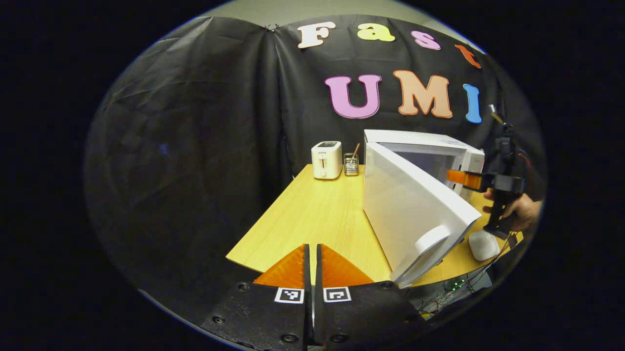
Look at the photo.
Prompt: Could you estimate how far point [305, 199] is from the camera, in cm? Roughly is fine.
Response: From the viewpoint of this photo, point [305, 199] is 58cm away.

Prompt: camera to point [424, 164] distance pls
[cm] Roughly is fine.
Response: From the viewpoint of this photo, point [424, 164] is 40cm away.

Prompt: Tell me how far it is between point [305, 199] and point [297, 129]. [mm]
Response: The vector from point [305, 199] to point [297, 129] has a length of 541mm.

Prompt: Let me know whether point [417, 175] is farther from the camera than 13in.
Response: No

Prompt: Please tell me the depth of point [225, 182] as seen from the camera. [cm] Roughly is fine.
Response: The camera is separated from point [225, 182] by 54cm.

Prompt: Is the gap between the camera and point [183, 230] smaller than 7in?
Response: No

